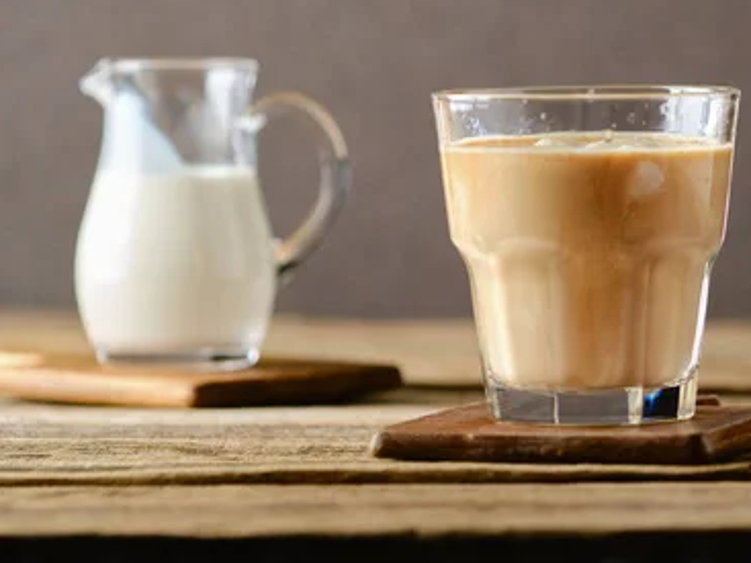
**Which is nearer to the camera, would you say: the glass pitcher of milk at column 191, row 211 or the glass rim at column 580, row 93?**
glass rim

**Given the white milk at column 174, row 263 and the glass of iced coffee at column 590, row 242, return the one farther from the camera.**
white milk

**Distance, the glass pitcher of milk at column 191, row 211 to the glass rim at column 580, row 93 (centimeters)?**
23.6

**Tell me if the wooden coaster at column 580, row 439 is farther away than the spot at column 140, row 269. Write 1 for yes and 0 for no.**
0

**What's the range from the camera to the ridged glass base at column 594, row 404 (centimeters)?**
82.0

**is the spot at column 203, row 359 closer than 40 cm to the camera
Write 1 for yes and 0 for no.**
0

